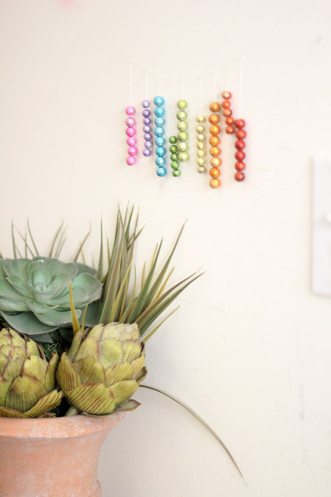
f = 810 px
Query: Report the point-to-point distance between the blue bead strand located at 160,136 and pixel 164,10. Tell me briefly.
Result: Roughly 4.1 inches.
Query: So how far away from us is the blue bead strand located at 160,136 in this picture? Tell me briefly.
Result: The blue bead strand located at 160,136 sits about 26.6 inches away.
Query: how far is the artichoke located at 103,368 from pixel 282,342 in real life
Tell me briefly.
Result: About 5.6 inches.
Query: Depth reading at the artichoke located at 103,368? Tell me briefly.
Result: Close to 22.9 inches.
